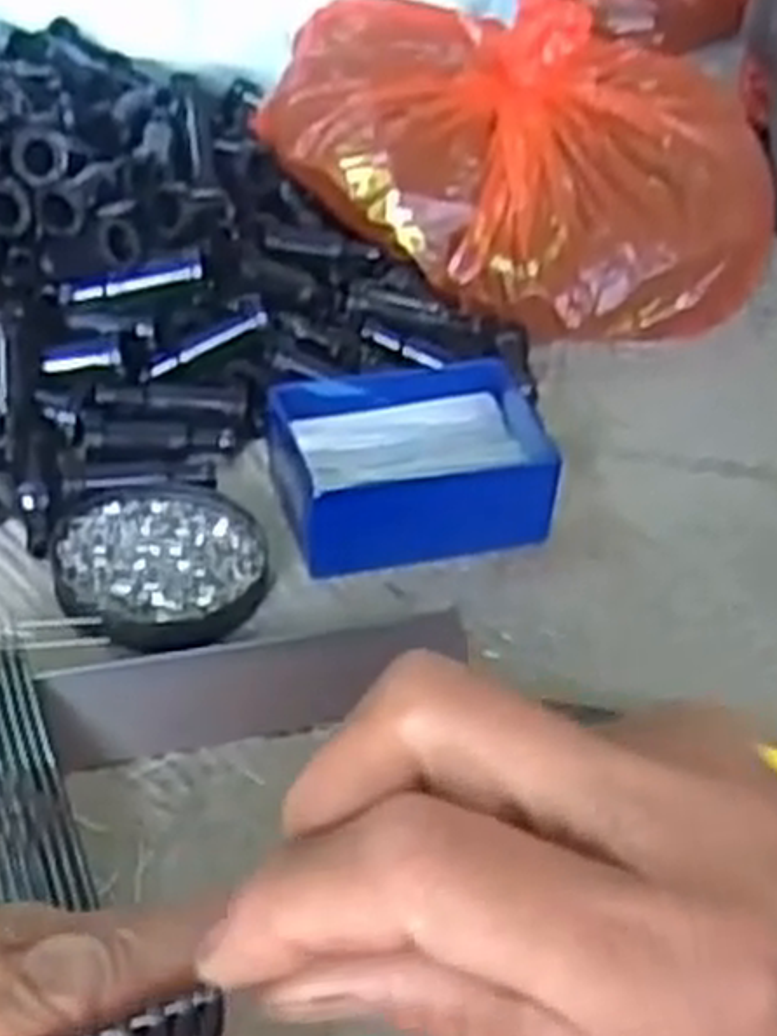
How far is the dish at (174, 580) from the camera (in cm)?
56.7
